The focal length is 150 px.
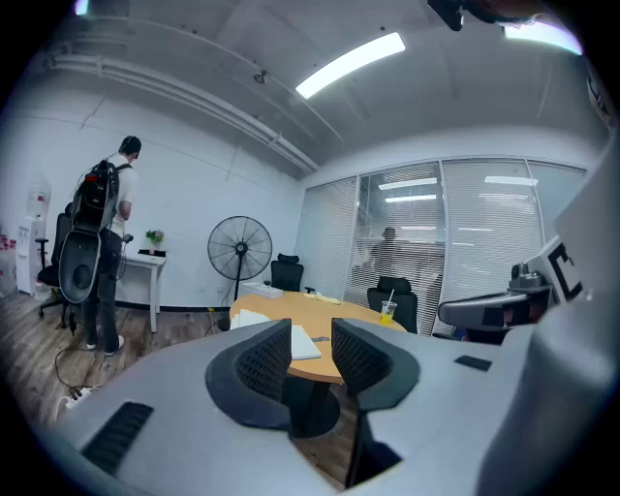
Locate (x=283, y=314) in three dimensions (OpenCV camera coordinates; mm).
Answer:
(-139, 347, 702)

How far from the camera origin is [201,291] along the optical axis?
1.742 metres

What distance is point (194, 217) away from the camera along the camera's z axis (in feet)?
5.412

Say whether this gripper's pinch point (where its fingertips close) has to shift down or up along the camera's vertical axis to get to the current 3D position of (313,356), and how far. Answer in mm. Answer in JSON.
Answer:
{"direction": "down", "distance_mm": 285}

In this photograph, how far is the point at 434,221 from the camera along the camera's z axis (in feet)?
4.089

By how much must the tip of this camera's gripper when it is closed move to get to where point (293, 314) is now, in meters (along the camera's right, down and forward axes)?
(-0.101, 0.306, 0.621)

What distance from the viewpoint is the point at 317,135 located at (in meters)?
2.483

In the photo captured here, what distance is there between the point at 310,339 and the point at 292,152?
103.77 inches

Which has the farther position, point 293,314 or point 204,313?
point 204,313

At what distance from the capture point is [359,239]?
1818 millimetres

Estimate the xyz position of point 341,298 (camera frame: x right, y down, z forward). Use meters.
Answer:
(0.399, 0.675, 1.805)

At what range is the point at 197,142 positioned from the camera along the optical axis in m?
1.512

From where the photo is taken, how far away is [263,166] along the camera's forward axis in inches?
91.75

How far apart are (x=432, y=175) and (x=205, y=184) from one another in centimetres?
290.0

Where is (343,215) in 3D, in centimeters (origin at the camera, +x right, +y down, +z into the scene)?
(47.0, -44.7, 203.4)

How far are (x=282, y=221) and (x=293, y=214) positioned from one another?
0.250 m

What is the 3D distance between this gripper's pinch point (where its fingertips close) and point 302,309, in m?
0.794

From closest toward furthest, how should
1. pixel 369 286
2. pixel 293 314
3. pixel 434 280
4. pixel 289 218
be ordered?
pixel 293 314, pixel 434 280, pixel 369 286, pixel 289 218

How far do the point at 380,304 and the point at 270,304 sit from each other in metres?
0.960

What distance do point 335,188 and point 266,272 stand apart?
1.811 metres

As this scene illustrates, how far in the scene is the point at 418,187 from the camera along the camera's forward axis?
139.3 centimetres

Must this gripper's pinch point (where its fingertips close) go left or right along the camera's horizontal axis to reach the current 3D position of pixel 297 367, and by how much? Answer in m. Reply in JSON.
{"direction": "left", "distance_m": 0.043}

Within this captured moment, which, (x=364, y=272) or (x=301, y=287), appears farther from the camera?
(x=301, y=287)

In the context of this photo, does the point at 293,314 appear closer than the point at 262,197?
Yes

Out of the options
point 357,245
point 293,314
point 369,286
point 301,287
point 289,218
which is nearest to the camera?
point 293,314

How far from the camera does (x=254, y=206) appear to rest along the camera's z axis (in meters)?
2.268

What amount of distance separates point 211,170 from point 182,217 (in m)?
0.782
